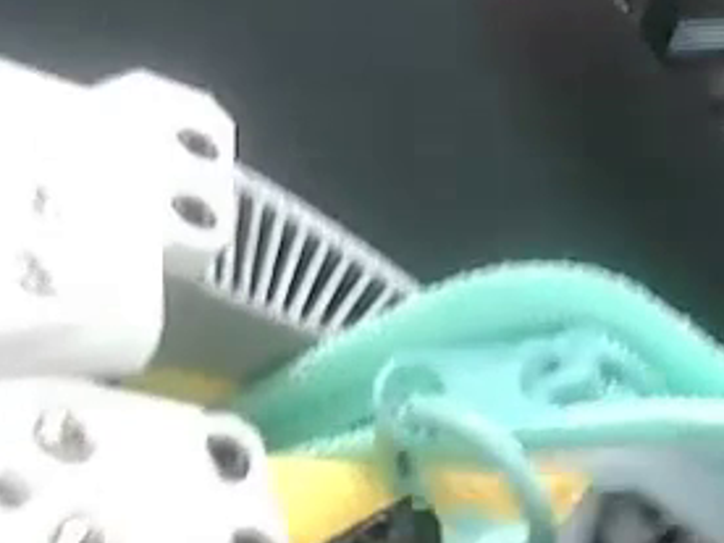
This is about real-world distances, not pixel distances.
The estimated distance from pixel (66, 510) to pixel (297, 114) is 424 millimetres.
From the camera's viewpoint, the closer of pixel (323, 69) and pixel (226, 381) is pixel (226, 381).
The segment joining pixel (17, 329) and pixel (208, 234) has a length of 37 millimetres.
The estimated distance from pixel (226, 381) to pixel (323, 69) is 401 millimetres.
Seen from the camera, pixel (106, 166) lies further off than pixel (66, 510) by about 25 millimetres.
